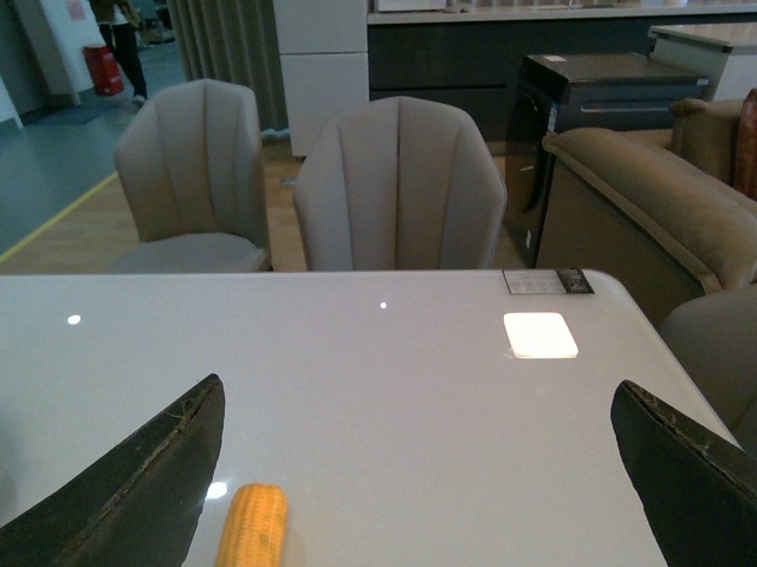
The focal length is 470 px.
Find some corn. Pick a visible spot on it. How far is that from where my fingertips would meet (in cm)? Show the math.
Where the fingertips would meet: at (415, 394), depth ≈ 10.0 cm
Corn: at (251, 525), depth ≈ 38.3 cm
Forward = object depth - fingertip depth = 38.3 - 10.0 = 28.3 cm
Right of the fingertips ≈ -11.2 cm
Down from the fingertips ≈ 17.1 cm
Straight-line distance = √(forward² + right² + down²) = √(28.3² + (-11.2)² + 17.1²) = 34.9 cm
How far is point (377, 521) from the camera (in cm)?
44.0
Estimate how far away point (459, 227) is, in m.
1.021
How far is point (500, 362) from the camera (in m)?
0.645
